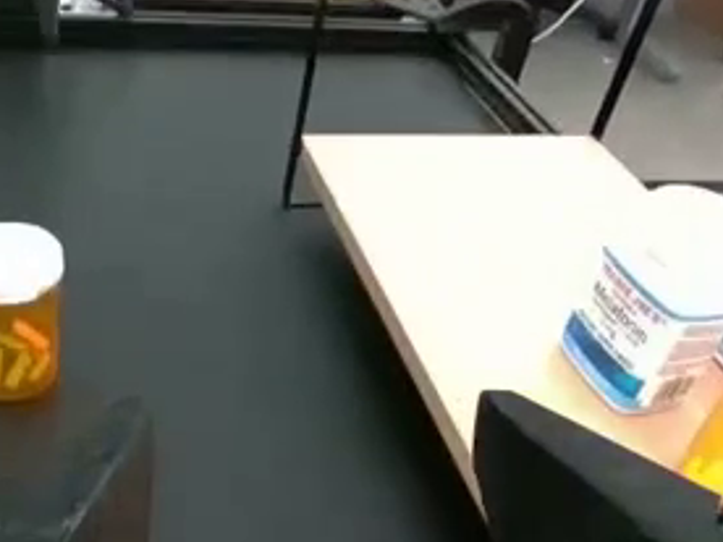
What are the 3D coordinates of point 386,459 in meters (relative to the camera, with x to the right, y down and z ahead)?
(0.009, 0.082, 0.373)

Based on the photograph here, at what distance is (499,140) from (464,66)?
201 mm

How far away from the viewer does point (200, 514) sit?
0.328 metres

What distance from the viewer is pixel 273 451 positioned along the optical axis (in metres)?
0.362

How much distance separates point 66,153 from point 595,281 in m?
0.323

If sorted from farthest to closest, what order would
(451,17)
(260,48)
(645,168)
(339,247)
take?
(645,168), (451,17), (260,48), (339,247)

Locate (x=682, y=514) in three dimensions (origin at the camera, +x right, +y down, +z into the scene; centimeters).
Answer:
(2.6, 2.0, 7.5)

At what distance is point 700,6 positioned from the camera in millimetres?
3587

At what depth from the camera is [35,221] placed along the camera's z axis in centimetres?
44.8

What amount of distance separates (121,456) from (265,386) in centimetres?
31.4

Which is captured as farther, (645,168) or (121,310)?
(645,168)

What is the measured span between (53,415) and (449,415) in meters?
0.165

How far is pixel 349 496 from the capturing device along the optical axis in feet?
1.159

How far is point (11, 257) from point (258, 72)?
0.360 metres

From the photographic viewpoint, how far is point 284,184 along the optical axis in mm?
529

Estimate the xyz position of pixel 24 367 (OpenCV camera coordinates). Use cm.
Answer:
(-14.1, 4.1, 33.9)

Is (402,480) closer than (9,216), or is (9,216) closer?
(402,480)

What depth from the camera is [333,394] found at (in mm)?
398

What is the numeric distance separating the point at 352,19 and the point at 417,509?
482mm

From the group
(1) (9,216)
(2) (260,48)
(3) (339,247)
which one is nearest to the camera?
(1) (9,216)

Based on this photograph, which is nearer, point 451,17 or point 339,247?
point 339,247

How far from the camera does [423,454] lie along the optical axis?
38.1cm

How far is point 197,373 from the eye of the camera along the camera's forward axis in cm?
38.8
